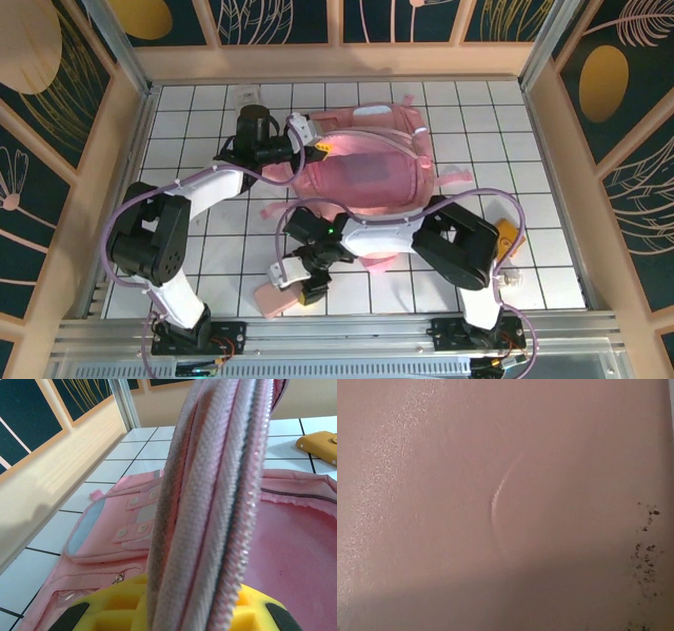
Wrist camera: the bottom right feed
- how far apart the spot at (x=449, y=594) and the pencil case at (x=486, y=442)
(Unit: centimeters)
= 2.5
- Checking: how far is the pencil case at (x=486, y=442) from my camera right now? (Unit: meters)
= 0.066
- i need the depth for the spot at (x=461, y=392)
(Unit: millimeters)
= 66
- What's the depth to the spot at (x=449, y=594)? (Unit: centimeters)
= 6.5
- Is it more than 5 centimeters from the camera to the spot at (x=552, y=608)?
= Yes.
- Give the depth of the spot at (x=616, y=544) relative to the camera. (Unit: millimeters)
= 67
